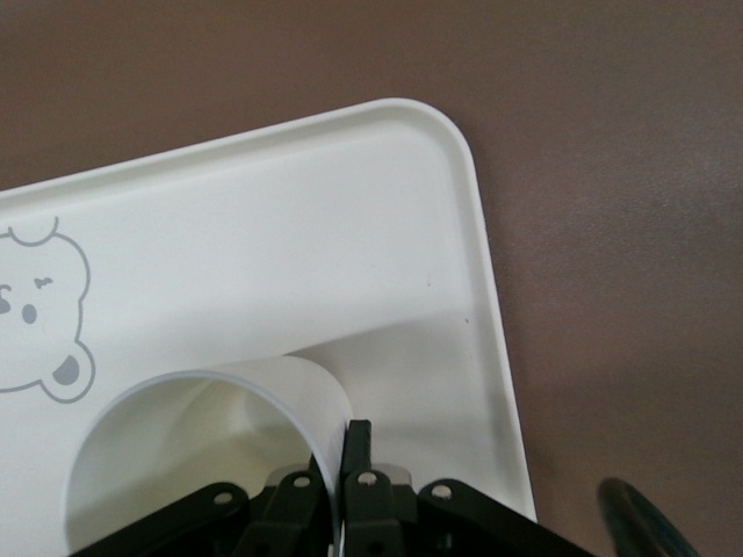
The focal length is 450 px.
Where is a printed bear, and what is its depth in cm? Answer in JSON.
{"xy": [41, 309], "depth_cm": 21.9}
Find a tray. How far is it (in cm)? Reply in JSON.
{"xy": [291, 209], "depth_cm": 19.9}
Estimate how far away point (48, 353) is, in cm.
21.9
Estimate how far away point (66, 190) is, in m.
0.211
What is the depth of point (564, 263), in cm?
18.3
